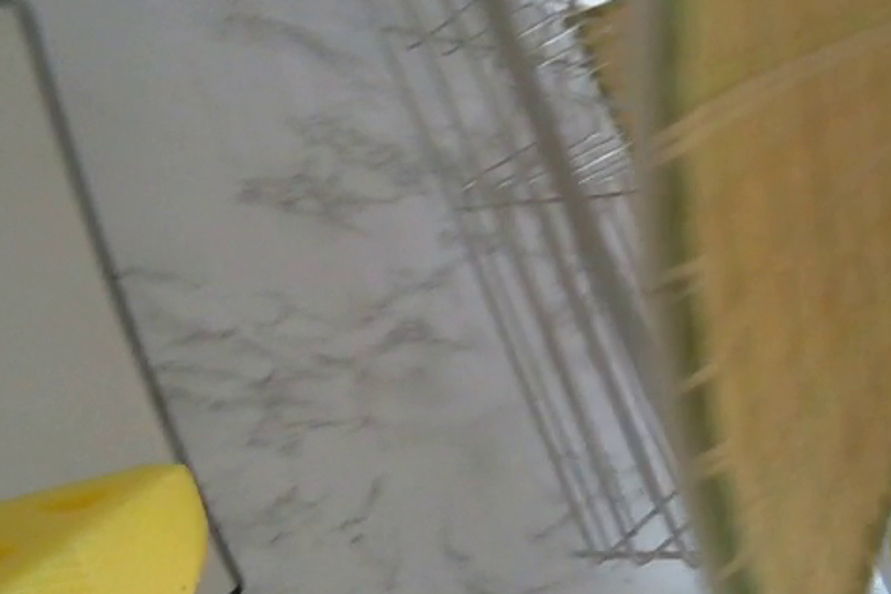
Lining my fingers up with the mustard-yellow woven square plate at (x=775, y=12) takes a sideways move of 0.039 meters to the right.
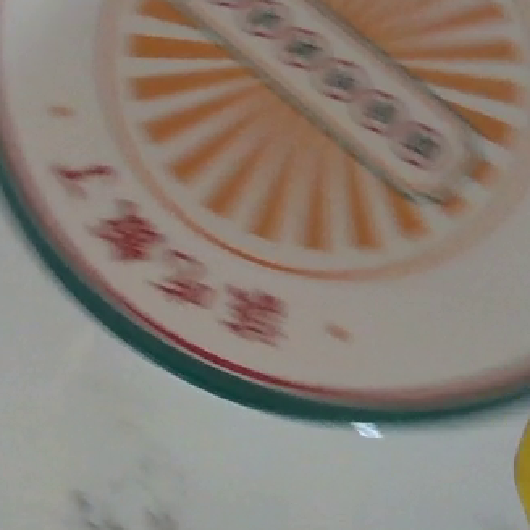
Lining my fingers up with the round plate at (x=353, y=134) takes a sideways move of 0.040 meters to the right.
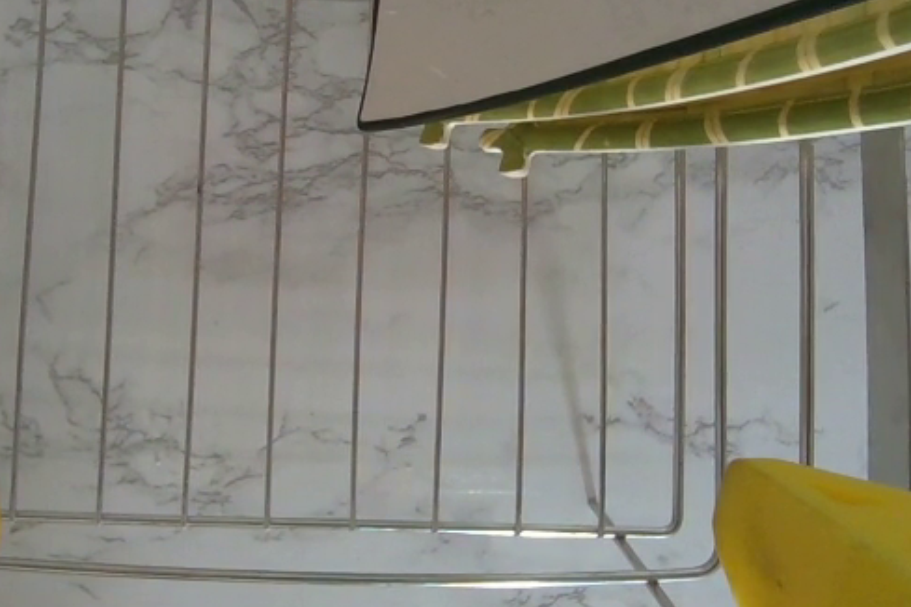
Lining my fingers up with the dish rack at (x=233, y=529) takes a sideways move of 0.048 meters to the left.
